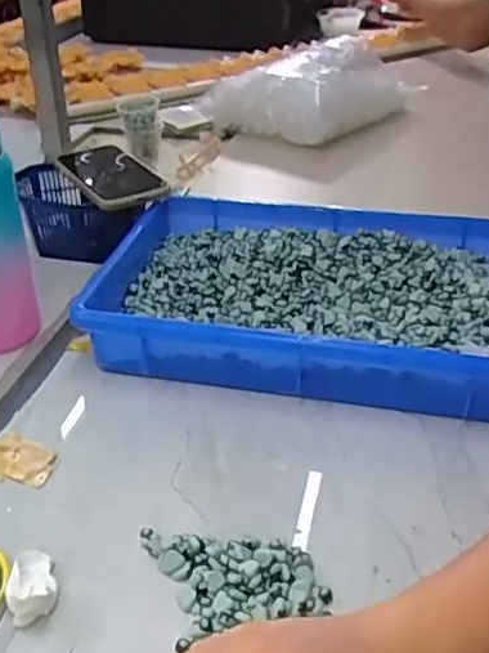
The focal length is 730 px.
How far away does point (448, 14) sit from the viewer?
4.599 feet

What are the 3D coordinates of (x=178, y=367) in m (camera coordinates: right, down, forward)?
(-0.054, 0.034, 0.586)

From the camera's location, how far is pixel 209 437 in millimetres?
536

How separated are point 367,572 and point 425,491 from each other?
8.6cm

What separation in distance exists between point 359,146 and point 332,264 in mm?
515

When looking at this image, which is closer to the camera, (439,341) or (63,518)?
(63,518)

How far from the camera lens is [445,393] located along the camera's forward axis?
54.6 centimetres

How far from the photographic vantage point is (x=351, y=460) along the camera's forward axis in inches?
20.47

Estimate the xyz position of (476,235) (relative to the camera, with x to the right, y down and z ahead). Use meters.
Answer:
(0.223, -0.087, 0.706)

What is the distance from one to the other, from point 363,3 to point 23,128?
3.566ft

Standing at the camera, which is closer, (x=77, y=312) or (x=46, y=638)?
(x=46, y=638)

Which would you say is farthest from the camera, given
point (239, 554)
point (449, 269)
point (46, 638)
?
point (449, 269)

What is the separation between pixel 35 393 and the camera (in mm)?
581

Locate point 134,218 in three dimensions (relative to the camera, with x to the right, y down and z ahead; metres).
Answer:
(-0.116, -0.114, 0.769)

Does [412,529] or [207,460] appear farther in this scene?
[207,460]

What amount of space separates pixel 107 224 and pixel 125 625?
459 mm

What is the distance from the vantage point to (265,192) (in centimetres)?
100.8

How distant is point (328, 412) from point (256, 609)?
19.9cm

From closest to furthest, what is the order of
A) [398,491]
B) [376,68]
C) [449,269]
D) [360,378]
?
[398,491] < [360,378] < [449,269] < [376,68]

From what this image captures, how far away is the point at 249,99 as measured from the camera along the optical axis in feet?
3.63

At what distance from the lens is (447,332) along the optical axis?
1.874ft

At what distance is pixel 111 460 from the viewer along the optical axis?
0.51 meters

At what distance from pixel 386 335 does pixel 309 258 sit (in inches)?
5.77
